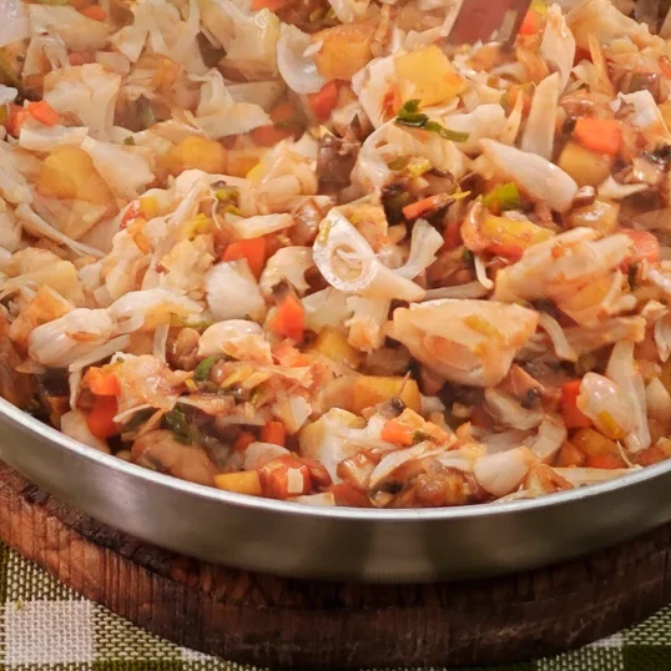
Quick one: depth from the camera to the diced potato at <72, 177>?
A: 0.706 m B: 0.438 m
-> A
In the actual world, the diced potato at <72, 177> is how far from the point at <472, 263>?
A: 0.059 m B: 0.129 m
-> B
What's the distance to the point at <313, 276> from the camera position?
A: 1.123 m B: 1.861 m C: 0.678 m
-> C
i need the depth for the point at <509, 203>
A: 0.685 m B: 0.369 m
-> A
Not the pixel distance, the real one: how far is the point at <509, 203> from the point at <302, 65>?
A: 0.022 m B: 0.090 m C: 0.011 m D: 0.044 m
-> B
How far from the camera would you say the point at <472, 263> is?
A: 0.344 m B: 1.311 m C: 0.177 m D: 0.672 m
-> D
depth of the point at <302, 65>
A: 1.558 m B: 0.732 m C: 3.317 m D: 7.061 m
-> B
